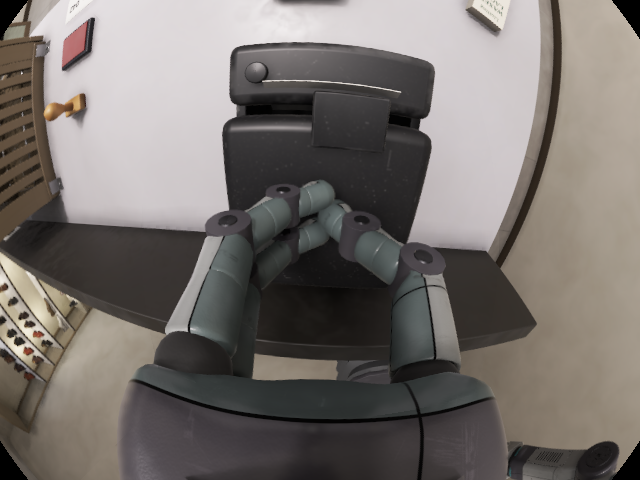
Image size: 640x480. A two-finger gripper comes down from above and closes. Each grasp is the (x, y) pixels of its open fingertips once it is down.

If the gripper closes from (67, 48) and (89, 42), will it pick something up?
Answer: No

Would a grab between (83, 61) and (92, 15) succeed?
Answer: Yes

